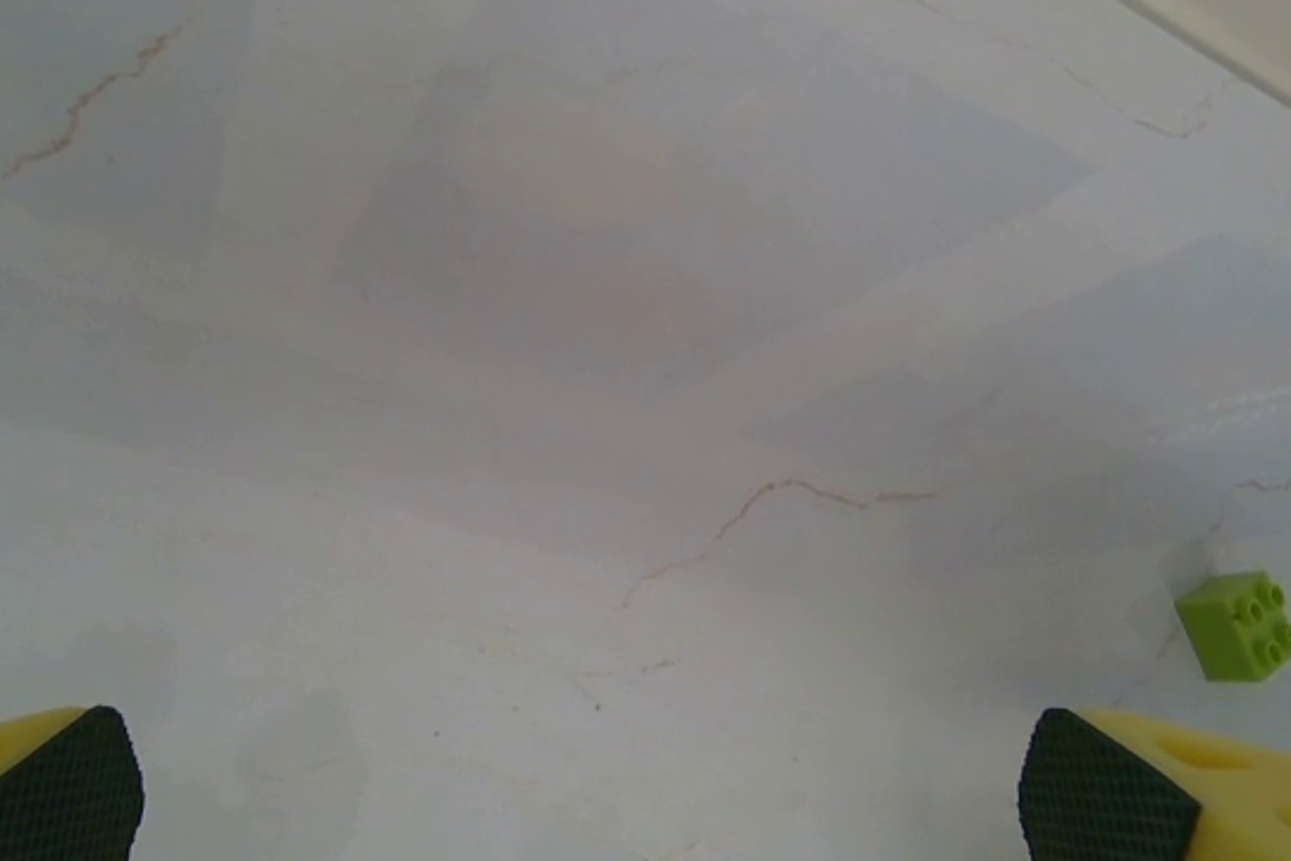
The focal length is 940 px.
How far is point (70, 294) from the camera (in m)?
0.215
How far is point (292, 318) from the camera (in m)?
0.237
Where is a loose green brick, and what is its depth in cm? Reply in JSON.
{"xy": [1242, 626], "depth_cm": 34.3}
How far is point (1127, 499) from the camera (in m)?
0.360
